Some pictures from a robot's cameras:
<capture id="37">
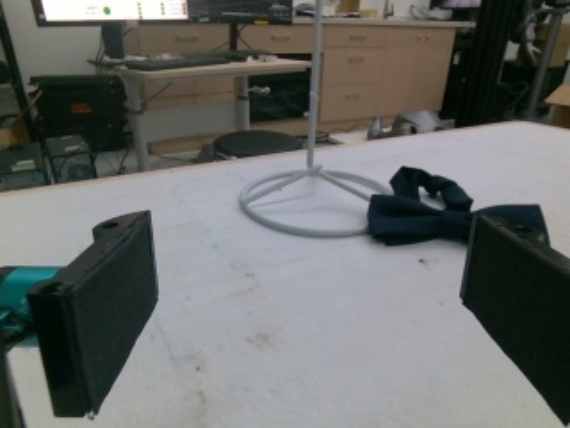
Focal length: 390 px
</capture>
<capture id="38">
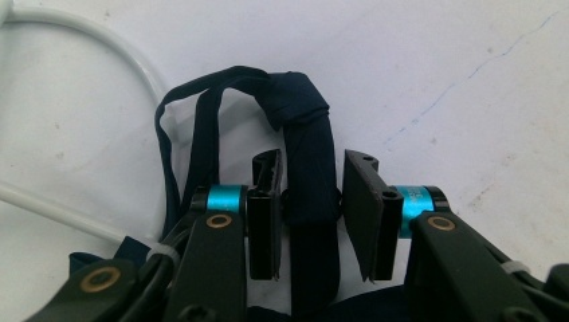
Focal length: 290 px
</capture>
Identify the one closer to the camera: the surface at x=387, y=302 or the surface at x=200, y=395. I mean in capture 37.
The surface at x=200, y=395.
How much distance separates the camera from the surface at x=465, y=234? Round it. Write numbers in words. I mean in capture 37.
Twenty-eight centimetres.
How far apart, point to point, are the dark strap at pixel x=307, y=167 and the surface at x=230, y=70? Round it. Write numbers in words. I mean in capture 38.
Four centimetres.
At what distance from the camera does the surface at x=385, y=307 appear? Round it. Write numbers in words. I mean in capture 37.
Twenty-two centimetres.
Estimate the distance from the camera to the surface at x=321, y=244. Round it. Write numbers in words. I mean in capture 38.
Nine centimetres.
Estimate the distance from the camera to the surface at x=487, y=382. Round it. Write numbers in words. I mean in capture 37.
Seventeen centimetres.
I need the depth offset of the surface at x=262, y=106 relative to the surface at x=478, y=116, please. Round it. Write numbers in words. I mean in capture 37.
One hundred thirty-four centimetres.
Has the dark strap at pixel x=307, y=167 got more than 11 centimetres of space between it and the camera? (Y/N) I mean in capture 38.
N.
